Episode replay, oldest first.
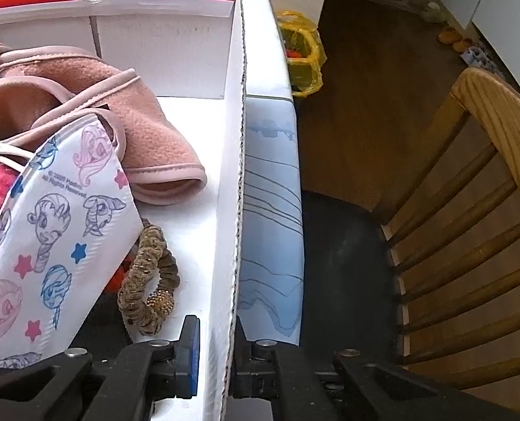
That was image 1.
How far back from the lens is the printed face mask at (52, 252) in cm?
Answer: 13 centimeters
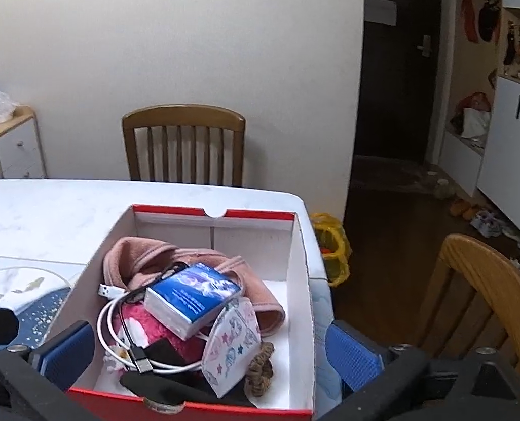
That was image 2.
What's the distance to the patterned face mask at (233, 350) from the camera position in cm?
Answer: 31 centimeters
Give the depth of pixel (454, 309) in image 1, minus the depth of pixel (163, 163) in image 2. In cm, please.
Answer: -88 centimeters
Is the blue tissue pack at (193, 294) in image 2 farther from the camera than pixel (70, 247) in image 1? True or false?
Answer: true
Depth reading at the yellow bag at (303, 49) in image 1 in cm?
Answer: 122 centimeters
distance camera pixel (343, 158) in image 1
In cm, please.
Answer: 127 centimeters
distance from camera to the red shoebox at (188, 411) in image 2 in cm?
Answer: 22 centimeters
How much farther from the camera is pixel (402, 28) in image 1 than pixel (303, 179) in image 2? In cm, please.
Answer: 46 centimeters
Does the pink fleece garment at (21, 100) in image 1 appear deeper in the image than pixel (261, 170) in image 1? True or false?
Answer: false
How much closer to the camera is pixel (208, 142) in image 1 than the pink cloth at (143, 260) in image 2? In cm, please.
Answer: 10 centimeters
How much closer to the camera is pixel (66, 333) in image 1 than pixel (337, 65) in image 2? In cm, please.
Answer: 113 centimeters
